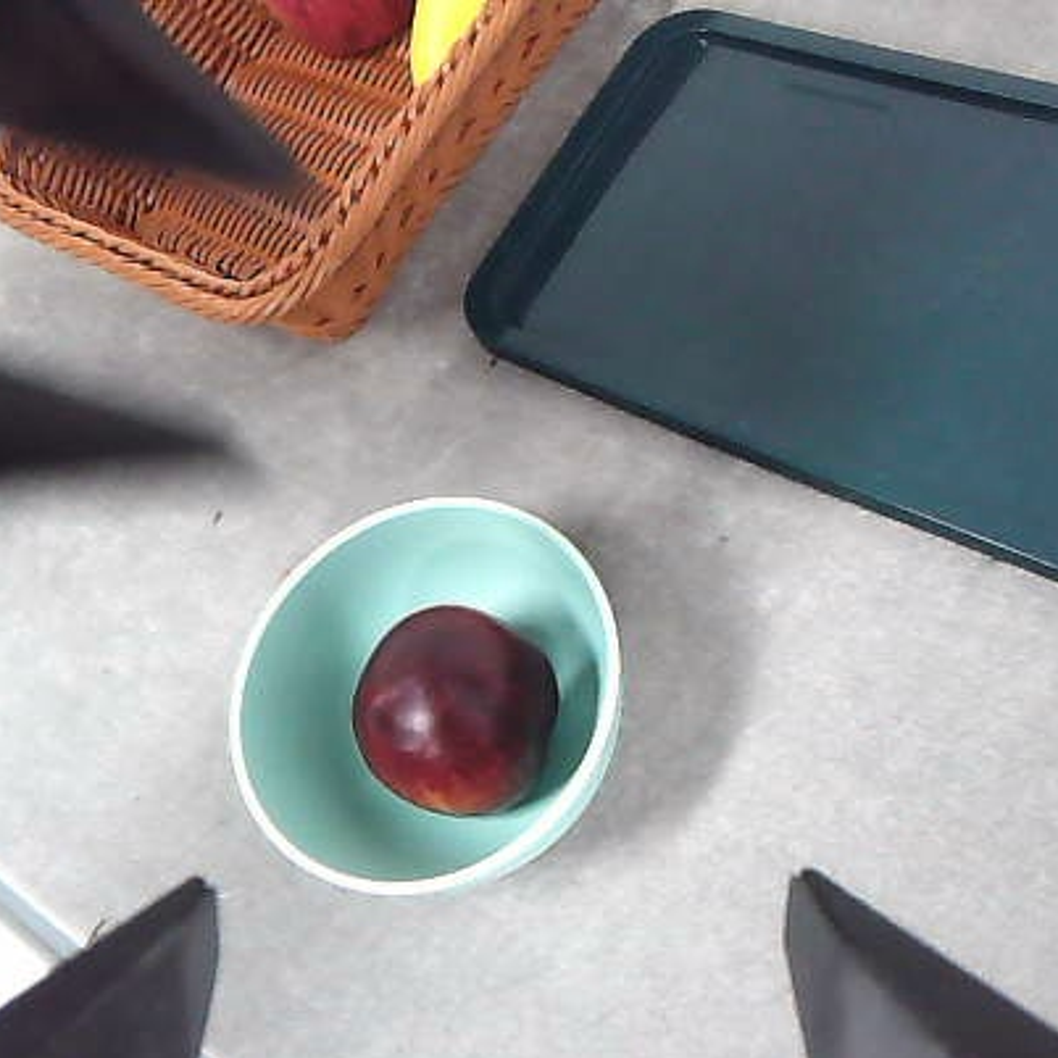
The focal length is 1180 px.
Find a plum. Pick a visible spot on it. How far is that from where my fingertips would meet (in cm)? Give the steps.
Where the fingertips would meet: at (506, 913), depth: about 12.3 cm
Plum: at (456, 706), depth: about 33.1 cm
Ahead = object depth - fingertip depth = 33.1 - 12.3 = 20.8 cm
Right of the fingertips: about -1.2 cm
Down from the fingertips: about -0.8 cm
Straight-line distance = sqrt(ahead^2 + right^2 + down^2) = sqrt(20.8^2 + (-1.2)^2 + (-0.8)^2) = 20.8 cm
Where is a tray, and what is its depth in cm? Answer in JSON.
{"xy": [925, 293], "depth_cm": 39.0}
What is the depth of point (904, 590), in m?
0.358
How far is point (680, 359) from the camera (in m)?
0.412
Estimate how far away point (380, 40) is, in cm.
50.5
